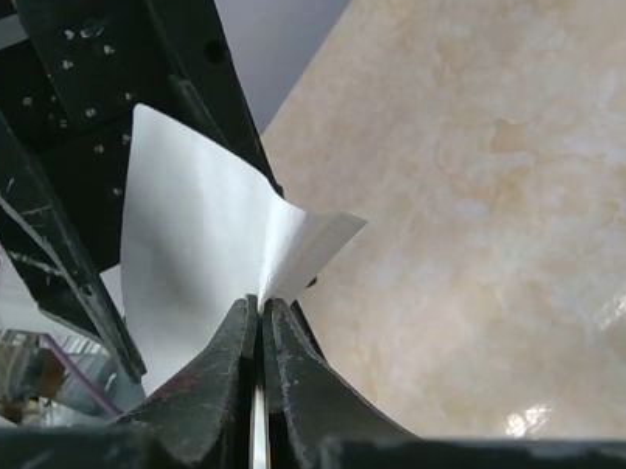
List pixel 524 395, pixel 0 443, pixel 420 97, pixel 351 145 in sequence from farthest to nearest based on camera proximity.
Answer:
pixel 351 145 > pixel 420 97 > pixel 524 395 > pixel 0 443

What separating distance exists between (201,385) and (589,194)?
373 mm

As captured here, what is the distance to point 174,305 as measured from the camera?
16.4 centimetres

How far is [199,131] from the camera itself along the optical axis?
195mm

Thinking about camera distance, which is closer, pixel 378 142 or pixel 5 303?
pixel 5 303

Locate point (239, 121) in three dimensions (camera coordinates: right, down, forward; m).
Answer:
(-0.023, -0.035, 0.191)

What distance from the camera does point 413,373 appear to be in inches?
18.44

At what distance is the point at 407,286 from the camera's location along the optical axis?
1.642 feet

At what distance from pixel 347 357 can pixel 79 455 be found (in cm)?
50.7

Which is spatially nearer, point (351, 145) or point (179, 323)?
point (179, 323)

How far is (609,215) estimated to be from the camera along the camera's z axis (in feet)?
1.28

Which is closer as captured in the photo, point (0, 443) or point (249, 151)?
point (0, 443)

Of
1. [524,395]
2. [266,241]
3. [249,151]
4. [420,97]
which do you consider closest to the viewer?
[266,241]

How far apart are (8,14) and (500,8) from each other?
433 mm

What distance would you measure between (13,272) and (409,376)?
1.052ft

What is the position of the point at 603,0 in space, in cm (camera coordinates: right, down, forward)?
(20.7, -16.7, 44.3)

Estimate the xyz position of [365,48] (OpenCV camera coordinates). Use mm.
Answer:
(56, -199, 654)

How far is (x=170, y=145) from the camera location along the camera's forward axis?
152 millimetres

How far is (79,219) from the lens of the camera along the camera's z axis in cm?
20.8

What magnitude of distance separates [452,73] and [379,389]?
278 millimetres

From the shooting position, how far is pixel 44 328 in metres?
0.50

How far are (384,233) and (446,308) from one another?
0.10 m

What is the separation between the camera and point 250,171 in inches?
5.42
